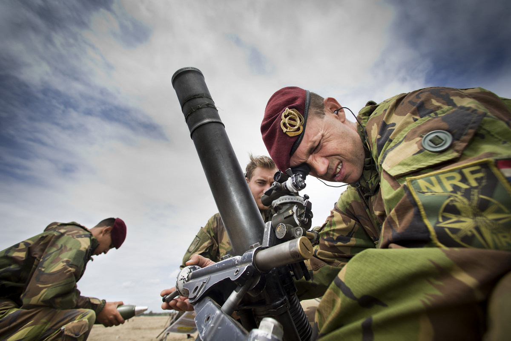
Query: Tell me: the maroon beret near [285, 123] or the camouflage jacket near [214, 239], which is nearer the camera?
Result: maroon beret
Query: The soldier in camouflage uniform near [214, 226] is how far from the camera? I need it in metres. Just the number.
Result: 1.29
